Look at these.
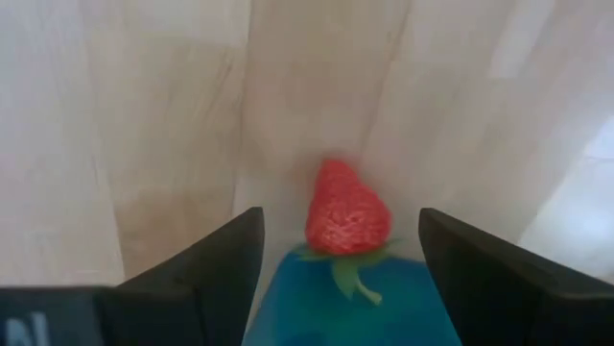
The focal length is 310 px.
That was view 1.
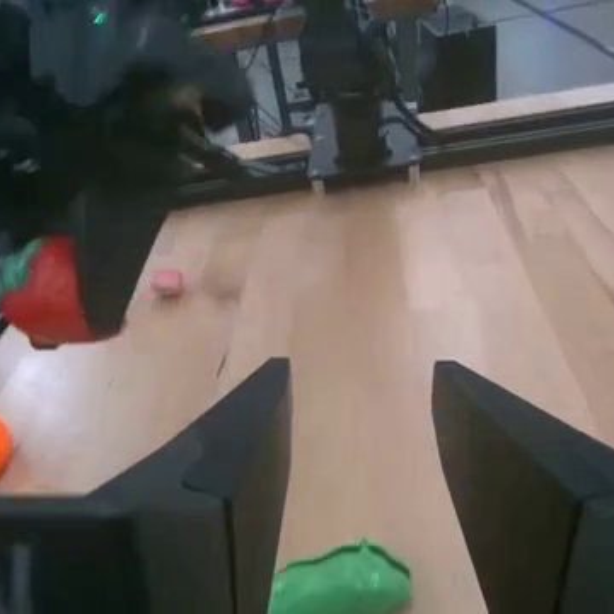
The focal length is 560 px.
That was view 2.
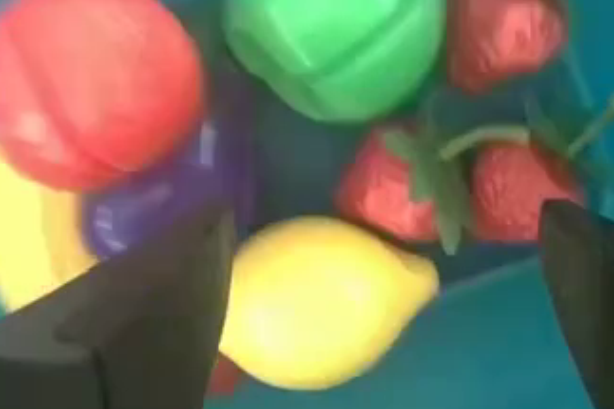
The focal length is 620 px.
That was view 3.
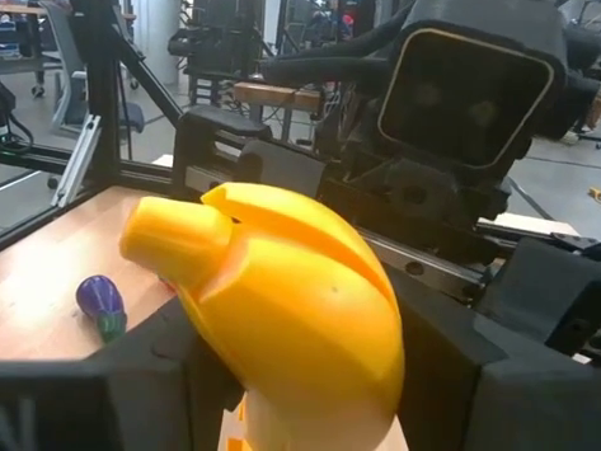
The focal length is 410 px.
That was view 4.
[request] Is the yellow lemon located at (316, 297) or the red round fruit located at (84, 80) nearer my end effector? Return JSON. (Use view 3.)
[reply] {"answer": "yellow lemon"}
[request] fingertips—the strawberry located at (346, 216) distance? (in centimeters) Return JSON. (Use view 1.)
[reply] {"answer_cm": 0.9}
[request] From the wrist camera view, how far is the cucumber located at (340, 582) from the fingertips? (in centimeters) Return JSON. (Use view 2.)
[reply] {"answer_cm": 17.2}
